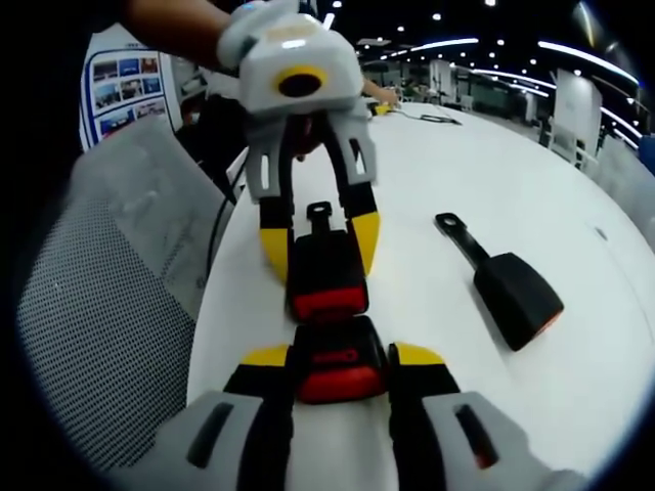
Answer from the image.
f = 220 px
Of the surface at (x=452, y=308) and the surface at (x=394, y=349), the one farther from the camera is the surface at (x=452, y=308).
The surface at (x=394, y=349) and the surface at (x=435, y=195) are 0.213 m apart.
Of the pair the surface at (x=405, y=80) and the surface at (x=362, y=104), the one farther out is the surface at (x=405, y=80).
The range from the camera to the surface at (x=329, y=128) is 0.139 m.
